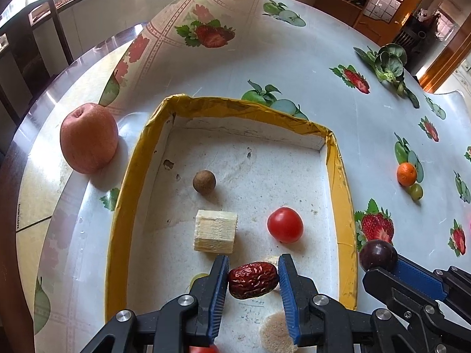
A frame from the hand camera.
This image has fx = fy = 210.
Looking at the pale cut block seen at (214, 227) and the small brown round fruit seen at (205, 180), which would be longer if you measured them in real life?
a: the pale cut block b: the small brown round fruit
a
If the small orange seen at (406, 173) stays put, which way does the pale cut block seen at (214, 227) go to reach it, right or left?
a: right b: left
a
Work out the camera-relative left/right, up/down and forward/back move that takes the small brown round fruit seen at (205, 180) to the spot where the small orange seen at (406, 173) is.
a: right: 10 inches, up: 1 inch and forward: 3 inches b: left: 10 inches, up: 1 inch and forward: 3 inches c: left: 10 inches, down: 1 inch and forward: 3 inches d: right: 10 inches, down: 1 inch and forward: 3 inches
a
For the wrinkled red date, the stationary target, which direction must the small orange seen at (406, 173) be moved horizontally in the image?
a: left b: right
a
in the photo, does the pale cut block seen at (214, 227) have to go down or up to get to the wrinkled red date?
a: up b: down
b
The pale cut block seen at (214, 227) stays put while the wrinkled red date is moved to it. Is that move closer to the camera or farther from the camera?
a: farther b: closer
a
